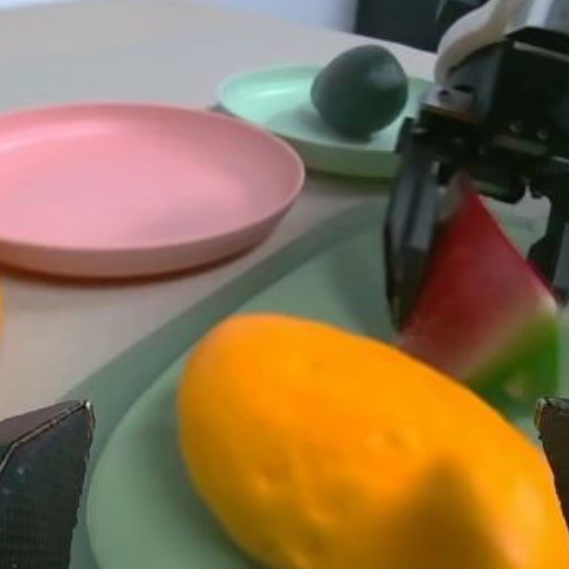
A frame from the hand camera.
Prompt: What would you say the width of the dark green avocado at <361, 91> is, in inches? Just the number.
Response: 2.2

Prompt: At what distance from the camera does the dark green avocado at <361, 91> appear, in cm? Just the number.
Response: 38.7

